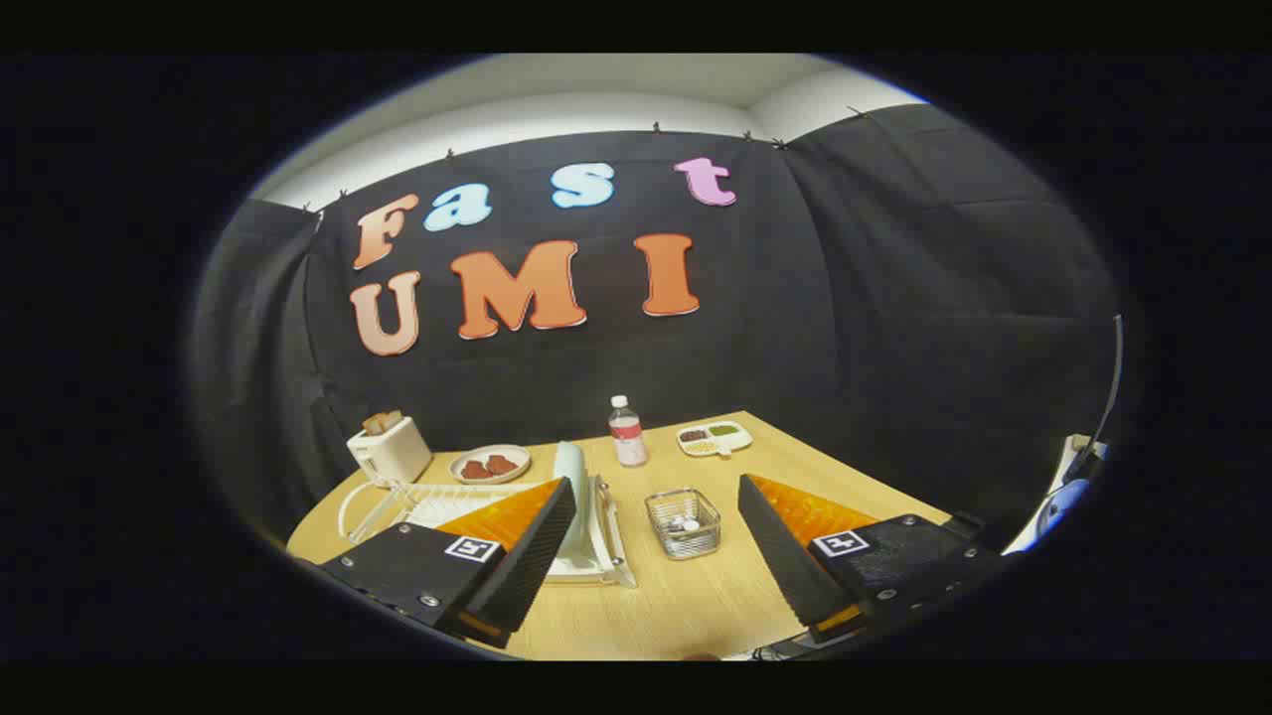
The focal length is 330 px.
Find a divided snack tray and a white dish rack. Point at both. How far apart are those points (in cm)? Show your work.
Divided snack tray: at (715, 438), depth ≈ 70.7 cm
White dish rack: at (466, 500), depth ≈ 49.9 cm
Offset across the image ≈ 50.3 cm
Depth offset = 70.7 − 49.9 = 20.8 cm
Straight-line distance = √(offset across the image² + depth offset²) = √(50.3² + 20.8²) = 54.4 cm
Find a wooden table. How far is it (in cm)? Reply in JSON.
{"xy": [677, 606], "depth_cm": 26.5}
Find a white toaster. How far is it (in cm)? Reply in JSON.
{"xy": [389, 448], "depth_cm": 51.7}
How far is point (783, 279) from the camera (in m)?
0.85
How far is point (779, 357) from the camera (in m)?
0.89
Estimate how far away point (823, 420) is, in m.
0.94
